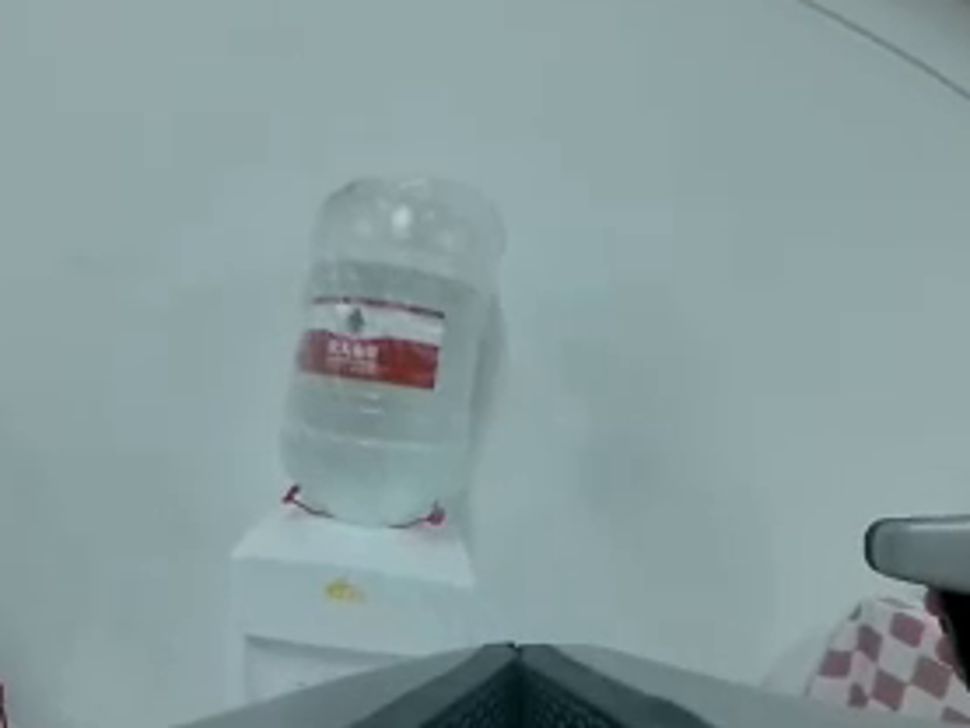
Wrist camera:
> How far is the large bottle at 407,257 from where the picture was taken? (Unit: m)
0.625 metres, roughly.
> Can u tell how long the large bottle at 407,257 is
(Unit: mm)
440 millimetres or so.
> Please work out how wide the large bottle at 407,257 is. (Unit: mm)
225 millimetres or so.
